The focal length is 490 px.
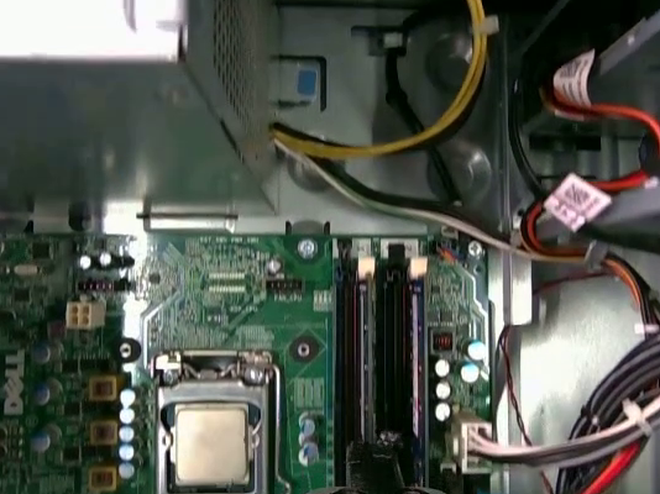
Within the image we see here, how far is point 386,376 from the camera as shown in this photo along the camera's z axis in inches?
7.95

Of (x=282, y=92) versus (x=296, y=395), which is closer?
(x=296, y=395)

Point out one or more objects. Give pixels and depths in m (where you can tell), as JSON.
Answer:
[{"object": "narrow point", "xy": [387, 443]}, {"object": "silver socket", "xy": [213, 443], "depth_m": 0.199}, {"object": "motherboard", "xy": [231, 304], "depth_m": 0.210}]

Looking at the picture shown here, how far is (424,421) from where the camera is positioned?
0.19 m

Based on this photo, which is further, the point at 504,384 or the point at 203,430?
the point at 504,384

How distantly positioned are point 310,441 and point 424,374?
5.7 cm

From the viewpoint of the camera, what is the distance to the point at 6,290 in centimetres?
20.9

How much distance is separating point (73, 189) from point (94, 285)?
2.11 inches

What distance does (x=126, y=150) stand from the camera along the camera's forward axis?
120 millimetres

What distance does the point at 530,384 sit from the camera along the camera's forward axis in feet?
0.73

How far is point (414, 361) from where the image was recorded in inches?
7.56

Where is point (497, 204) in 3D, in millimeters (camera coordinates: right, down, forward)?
(77, -20, 226)

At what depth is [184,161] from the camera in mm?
130

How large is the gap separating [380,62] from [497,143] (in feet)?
0.22

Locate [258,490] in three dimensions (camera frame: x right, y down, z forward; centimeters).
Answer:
(-2.9, 10.1, 19.8)

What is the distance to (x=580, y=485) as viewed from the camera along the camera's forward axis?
0.519ft

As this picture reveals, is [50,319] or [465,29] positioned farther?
[465,29]
